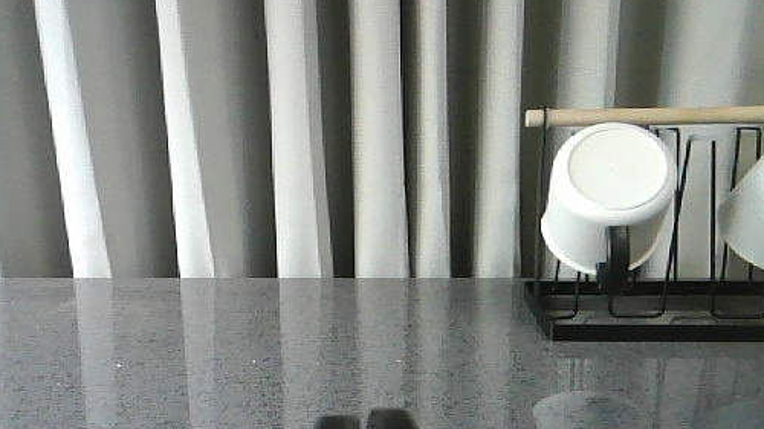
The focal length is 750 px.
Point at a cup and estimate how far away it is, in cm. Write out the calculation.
Pixel: (611, 176)
Endpoints: (580, 271), (633, 126)
Apparent size = sqrt((633 - 580)^2 + (271 - 126)^2) = 154 px
Actual size ≈ 11.6 cm
Distance = focal length * actual size / apparent size = 750 * 11.6 / 154 = 56.5 cm
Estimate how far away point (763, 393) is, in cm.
50.3
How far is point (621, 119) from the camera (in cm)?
61.0
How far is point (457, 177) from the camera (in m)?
0.783
